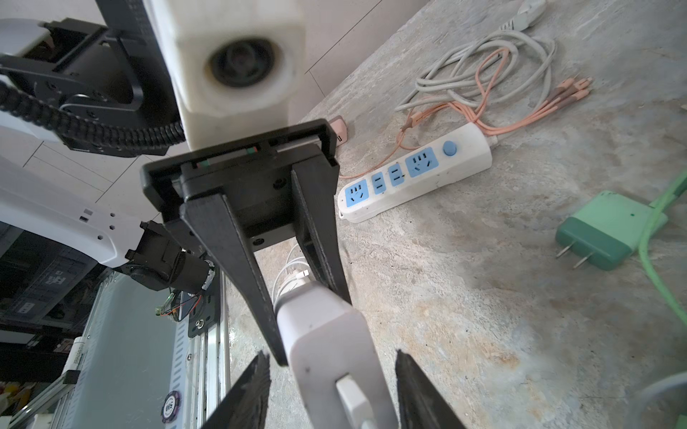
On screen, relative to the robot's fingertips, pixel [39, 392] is lower.
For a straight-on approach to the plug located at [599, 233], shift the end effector 20.9 cm right and 0.3 cm up.
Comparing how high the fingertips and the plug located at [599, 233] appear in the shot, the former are lower.
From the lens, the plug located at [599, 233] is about 18.5 cm away.
